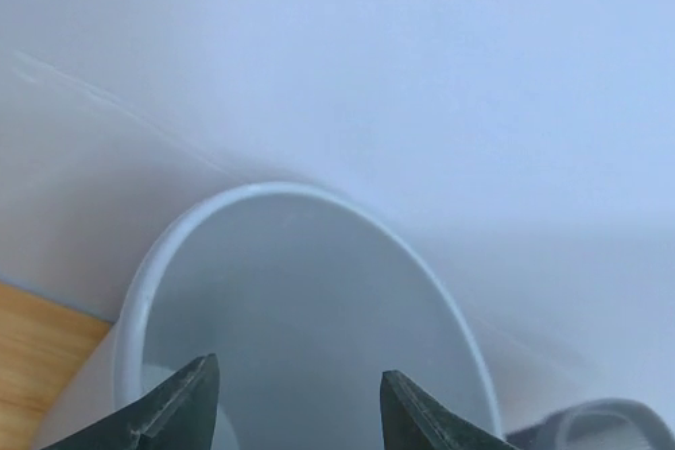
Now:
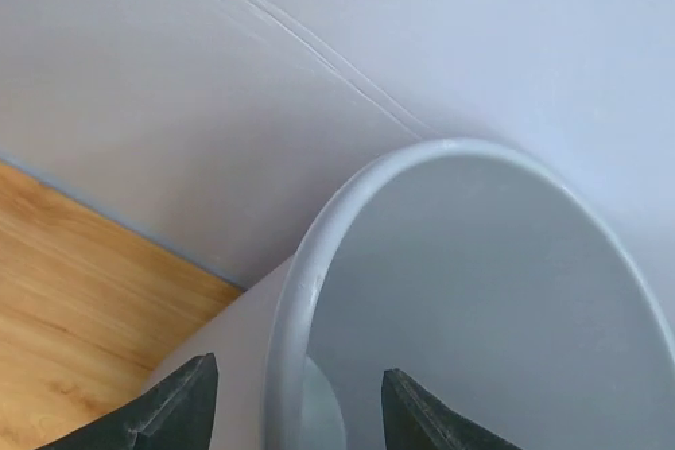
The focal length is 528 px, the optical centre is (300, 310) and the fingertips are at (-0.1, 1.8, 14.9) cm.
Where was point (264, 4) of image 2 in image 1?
[100, 91]
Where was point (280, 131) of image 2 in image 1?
[131, 188]
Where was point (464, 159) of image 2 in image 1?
[271, 198]
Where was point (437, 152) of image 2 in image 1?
[245, 194]
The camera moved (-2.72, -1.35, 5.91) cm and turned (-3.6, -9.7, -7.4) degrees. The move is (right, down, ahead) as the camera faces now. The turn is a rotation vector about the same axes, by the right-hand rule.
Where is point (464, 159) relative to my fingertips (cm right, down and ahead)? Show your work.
Same point in image 1: (271, 198)
Lens distortion: small
With the camera's turn undone = (271, 198) rotated by (3.6, 9.7, 7.4) degrees = (378, 165)
Shift in x = 378 - 464 = -86 px
Pixels from centre = 378 - 300 = 78 px
Depth = (focal length * move right - pixels from centre * move ahead) / shift = (528 * (-2.72) - 78 * 5.91) / (-86) = (-1436.16 - 460.98) / (-86) = -1897.14 / (-86) = 22.1 cm
Right of the camera = (x - centre x) * depth / focal length = (464 - 300) * 22.1 / 528 = 6.9 cm
Down from the camera = (y - centre y) * depth / focal length = (159 - 310) * 22.1 / 528 = -6.3 cm
From the fingertips = (right, down, depth) - fingertips = (6.9, -6.3, 22.1) - (-0.1, 1.8, 14.9) = (7.0, -8.1, 7.2) cm
Between the fingers? no
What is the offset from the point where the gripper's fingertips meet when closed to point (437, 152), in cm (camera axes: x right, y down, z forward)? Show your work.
Same point in image 1: (245, 194)
Lens distortion: small
With the camera's turn undone = (245, 194) rotated by (3.6, 9.7, 7.4) degrees = (352, 158)
Shift in x = 352 - 437 = -85 px
Pixels from centre = 352 - 300 = 52 px
Depth = (focal length * move right - pixels from centre * move ahead) / shift = (528 * (-2.72) - 52 * 5.91) / (-85) = (-1436.16 - 307.32) / (-85) = -1743.48 / (-85) = 20.5 cm
Right of the camera = (x - centre x) * depth / focal length = (437 - 300) * 20.5 / 528 = 5.3 cm
Down from the camera = (y - centre y) * depth / focal length = (152 - 310) * 20.5 / 528 = -6.1 cm
From the fingertips = (right, down, depth) - fingertips = (5.3, -6.1, 20.5) - (-0.1, 1.8, 14.9) = (5.4, -7.9, 5.6) cm
Between the fingers? no
